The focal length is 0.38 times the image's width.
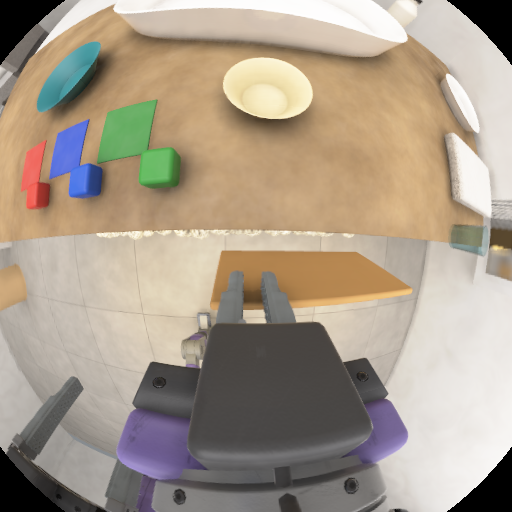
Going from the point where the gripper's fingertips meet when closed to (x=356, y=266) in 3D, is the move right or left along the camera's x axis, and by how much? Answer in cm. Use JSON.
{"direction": "right", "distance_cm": 13.5}

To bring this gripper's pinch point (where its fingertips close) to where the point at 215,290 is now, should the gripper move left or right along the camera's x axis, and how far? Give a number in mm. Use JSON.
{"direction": "left", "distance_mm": 32}

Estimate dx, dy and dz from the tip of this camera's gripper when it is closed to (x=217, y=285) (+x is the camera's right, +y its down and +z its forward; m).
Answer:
(-0.032, 0.006, 0.005)

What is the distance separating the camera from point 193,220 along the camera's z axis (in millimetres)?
270

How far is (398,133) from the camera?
275 mm

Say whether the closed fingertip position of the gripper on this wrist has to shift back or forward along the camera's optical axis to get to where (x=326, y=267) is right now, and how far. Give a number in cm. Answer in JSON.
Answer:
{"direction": "forward", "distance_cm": 5.5}

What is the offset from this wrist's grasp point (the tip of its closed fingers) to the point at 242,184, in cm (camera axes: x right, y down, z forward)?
(-1.7, -12.6, 10.1)

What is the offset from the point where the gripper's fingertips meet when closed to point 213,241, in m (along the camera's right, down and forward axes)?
(-0.248, -0.107, 0.948)

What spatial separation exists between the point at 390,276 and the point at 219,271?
20.7cm

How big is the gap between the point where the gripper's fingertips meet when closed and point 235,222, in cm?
13.3

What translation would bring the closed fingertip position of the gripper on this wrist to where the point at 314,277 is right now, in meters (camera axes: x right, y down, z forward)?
(0.065, 0.002, 0.028)

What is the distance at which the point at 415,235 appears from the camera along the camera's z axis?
318 millimetres

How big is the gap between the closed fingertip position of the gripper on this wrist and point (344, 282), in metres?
0.097

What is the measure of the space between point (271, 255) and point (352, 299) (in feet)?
0.411

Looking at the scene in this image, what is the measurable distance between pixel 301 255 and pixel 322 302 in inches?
4.45

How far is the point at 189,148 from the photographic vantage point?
9.83 inches

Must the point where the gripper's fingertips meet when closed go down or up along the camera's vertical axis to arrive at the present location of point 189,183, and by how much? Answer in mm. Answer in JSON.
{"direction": "up", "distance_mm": 128}

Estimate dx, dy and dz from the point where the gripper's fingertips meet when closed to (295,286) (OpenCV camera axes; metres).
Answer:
(0.040, 0.008, 0.009)

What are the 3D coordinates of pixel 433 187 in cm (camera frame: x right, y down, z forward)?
(43.3, -16.7, 30.6)

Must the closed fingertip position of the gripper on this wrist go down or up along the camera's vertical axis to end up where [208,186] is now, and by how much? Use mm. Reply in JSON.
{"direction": "up", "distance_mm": 123}
